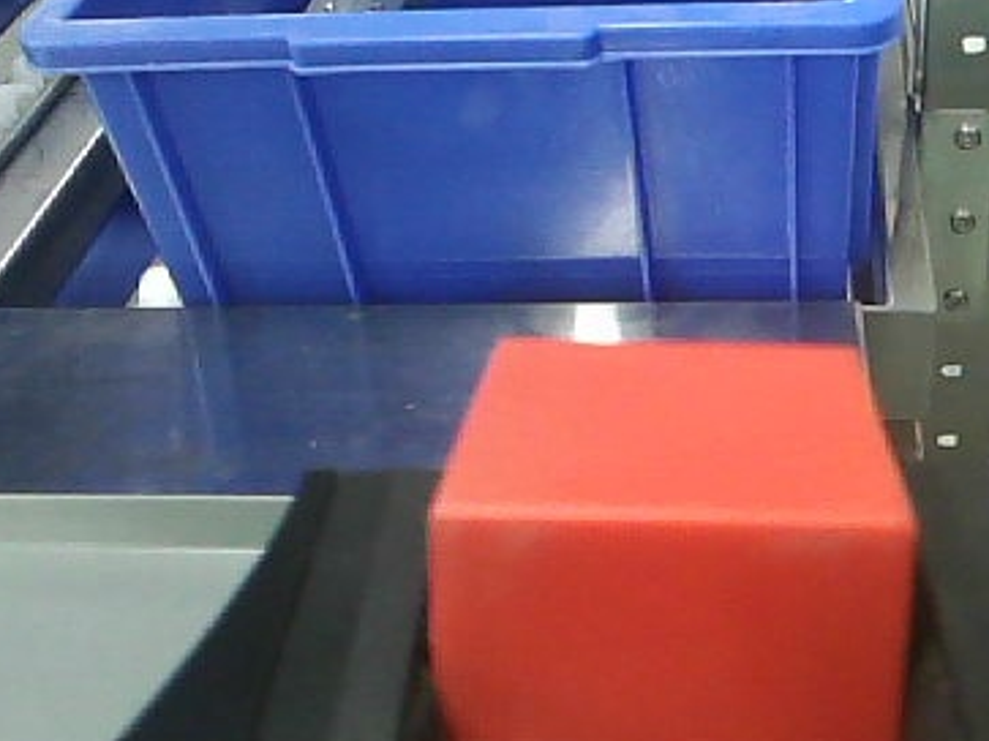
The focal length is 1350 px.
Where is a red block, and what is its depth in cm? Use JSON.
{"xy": [671, 647], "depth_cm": 8.8}
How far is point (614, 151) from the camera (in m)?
0.551
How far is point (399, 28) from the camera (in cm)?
51.6
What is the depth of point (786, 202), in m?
0.559
